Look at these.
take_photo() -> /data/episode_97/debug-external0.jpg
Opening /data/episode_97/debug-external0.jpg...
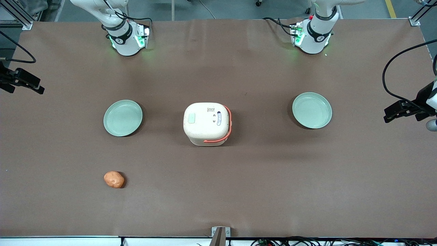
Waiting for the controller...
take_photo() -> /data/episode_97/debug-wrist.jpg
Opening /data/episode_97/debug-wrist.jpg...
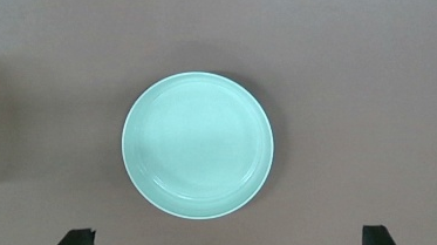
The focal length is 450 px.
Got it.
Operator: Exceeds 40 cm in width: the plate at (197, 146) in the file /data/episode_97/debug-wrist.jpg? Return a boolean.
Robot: false
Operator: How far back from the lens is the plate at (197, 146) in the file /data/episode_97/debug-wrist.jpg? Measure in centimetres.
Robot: about 61.0 cm
